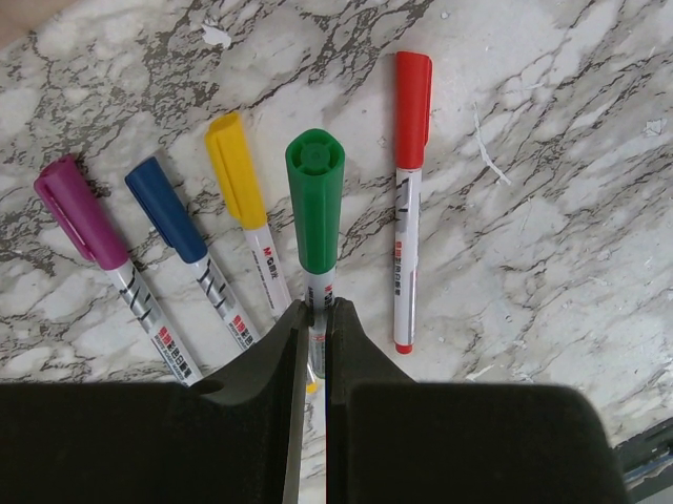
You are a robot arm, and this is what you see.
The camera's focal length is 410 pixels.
If the wrist camera rolled 180 degrees about its lens axis, on which side of the pen near [61, 188] would the green cap near [313, 156] appear, right or left? Return JSON.
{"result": "left"}
When pixel columns are numbered from the left, which object has the smaller column index, the pen near [61, 188] or the red cap near [412, 65]? Return JSON.
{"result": "the pen"}
With +z pointing forward from the camera, does the green cap near [313, 156] have the lesser z coordinate compared with the red cap near [412, 65]? Return JSON.
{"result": "yes"}
If this were one lens of a stereo pair, which would show the smaller disparity between left and right images: the pen near [61, 188] or the green cap near [313, 156]? Return JSON.
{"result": "the pen"}
